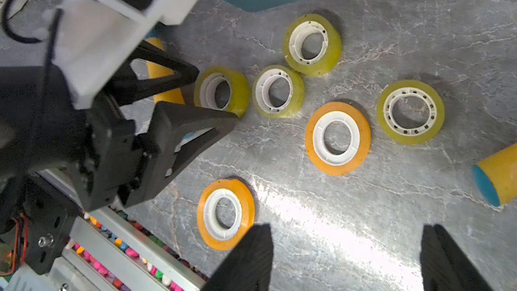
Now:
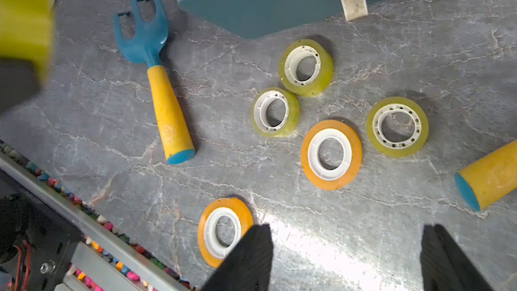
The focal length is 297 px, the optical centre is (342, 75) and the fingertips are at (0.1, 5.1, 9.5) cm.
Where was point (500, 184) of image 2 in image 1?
out of view
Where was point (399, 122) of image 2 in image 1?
[412, 107]
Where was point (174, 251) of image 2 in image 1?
[173, 230]
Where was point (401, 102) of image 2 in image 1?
[415, 86]
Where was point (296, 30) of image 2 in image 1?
[301, 4]
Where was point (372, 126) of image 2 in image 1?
[382, 111]
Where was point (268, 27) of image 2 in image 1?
out of view
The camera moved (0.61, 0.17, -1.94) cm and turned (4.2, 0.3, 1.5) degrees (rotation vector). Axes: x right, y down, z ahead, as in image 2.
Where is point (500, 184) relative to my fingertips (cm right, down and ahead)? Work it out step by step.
Same point in image 1: out of view, so can't triangulate
Depth by eye ≈ 18.8 cm
Right of the camera ≈ 10.0 cm
Down from the camera ≈ 6.4 cm
Offset = (right, down, depth) − fingertips = (10.0, 6.4, 18.8) − (0.1, 5.1, 9.5) = (9.9, 1.3, 9.3) cm
If I closed now, would that point be between the fingertips? no
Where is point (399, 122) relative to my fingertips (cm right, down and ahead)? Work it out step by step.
Same point in image 1: (412, 107)
Lens distortion: small
Without the rotation = (412, 107) rotated by (-4.2, -0.3, -1.5) degrees = (412, 127)
Shift in x = 412 − 399 = 13 px
Pixels from centre = 412 − 342 = 70 px
Depth = (focal length × move right − pixels from centre × move ahead) / shift = (297 × 0.61 − 70 × (-1.94)) / 13 = (181.17 − (-135.8)) / 13 = 316.97 / 13 = 24.4 cm
Right of the camera ≈ 4.7 cm
Down from the camera ≈ 3.6 cm
Offset = (right, down, depth) − fingertips = (4.7, 3.6, 24.4) − (0.1, 5.1, 9.5) = (4.6, -1.5, 14.9) cm
If I closed now, would that point be between the fingertips? no
